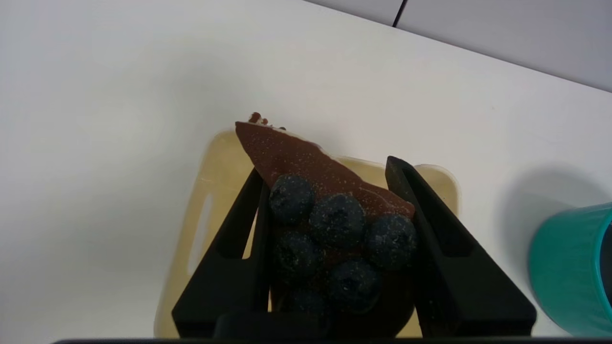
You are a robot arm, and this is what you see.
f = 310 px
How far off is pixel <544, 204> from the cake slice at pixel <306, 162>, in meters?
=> 0.268
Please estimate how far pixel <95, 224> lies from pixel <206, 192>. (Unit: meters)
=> 0.092
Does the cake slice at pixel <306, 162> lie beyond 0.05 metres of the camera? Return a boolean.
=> True
